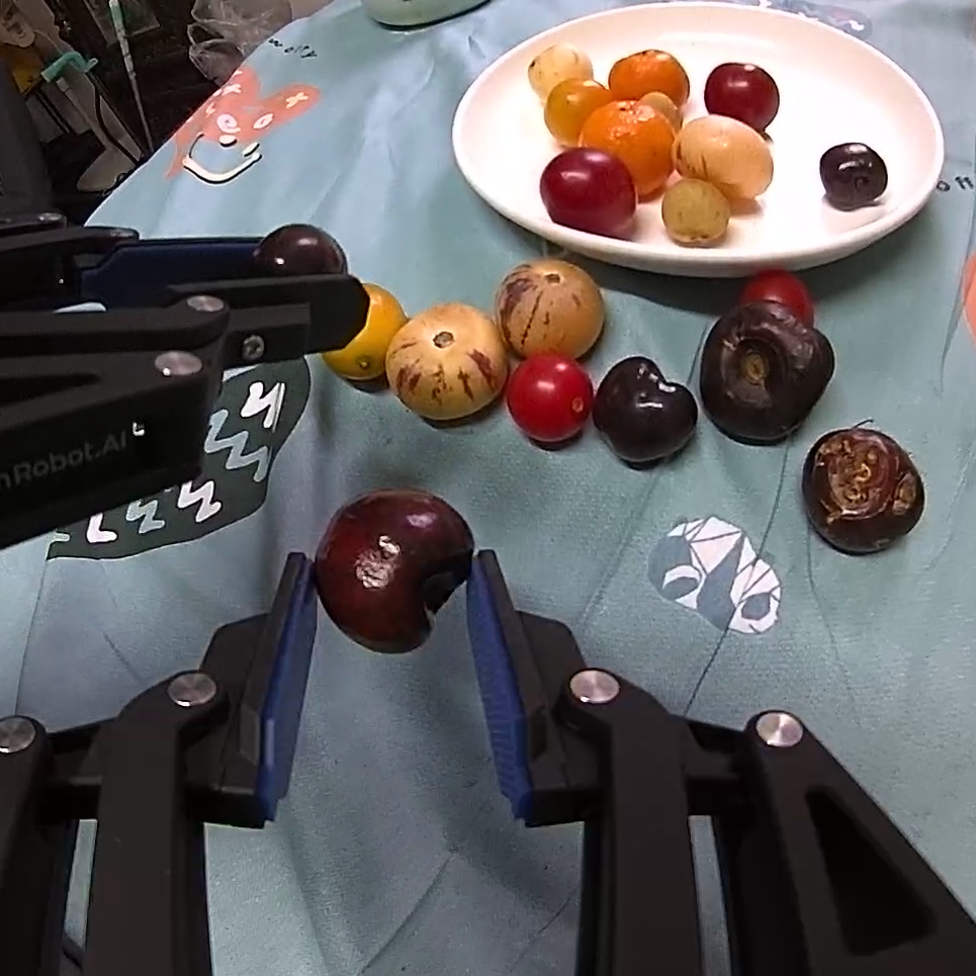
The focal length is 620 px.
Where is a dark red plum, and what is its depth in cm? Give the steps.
Pixel: (394, 568)
Opposite edges: (343, 634), (432, 494)
Span in pixels = √((432 − 343)² + (634 − 494)²) = 166 px
Real span ≈ 3.5 cm
Depth = focal length × real span ÷ span in pixels = 620 × 3.5 ÷ 166 = 13.1 cm
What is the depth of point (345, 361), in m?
0.245
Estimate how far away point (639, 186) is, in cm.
24.5
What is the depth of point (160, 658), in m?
0.220
